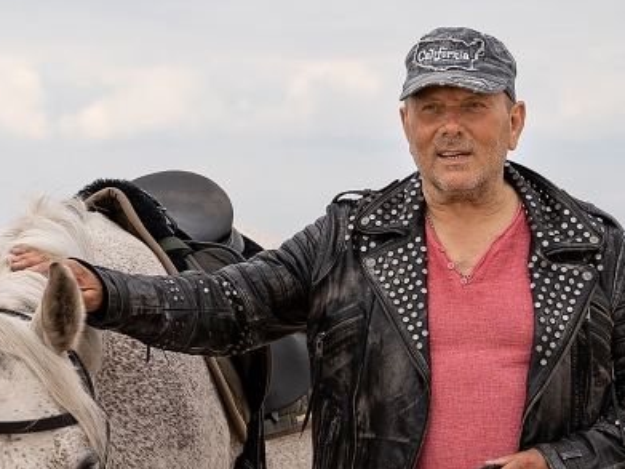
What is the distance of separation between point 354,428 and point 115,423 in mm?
489

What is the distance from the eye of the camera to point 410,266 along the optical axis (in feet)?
8.26

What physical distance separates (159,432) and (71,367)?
0.44 metres

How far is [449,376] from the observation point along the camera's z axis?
245 centimetres

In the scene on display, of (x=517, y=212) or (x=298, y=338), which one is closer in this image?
(x=517, y=212)

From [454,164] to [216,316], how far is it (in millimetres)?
573

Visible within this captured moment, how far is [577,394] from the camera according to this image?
95.9 inches

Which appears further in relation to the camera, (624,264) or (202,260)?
(202,260)

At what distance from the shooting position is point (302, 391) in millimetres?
3485

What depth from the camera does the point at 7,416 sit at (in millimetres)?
2177

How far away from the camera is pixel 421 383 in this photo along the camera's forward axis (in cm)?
245

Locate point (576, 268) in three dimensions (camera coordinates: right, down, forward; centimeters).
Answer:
(50, 7, 245)

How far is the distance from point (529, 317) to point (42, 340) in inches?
36.3

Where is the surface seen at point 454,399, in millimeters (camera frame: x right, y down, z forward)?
(276, 322, 2457)

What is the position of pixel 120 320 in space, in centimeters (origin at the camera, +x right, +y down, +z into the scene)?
(-37, 17, 243)

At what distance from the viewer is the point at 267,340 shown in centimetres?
276

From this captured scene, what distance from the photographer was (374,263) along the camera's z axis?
101 inches

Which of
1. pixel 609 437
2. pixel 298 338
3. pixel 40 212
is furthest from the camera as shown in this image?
pixel 298 338

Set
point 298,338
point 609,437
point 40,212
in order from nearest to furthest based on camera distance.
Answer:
point 609,437 → point 40,212 → point 298,338

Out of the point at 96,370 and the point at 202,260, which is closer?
the point at 96,370

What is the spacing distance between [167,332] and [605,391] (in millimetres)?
864

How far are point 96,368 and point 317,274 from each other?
1.68ft

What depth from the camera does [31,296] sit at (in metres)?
2.40
